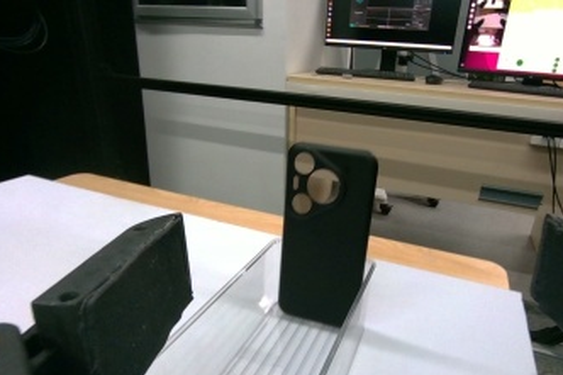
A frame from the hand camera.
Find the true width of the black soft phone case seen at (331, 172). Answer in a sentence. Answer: Edge to edge, the black soft phone case seen at (331, 172) spans 2.9 in.
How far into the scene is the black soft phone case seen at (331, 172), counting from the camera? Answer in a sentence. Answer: Measured from the camera, the black soft phone case seen at (331, 172) is 11.8 in away.
